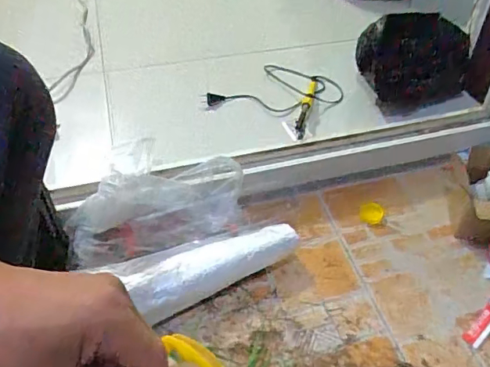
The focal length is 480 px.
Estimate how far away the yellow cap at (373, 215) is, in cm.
87.2
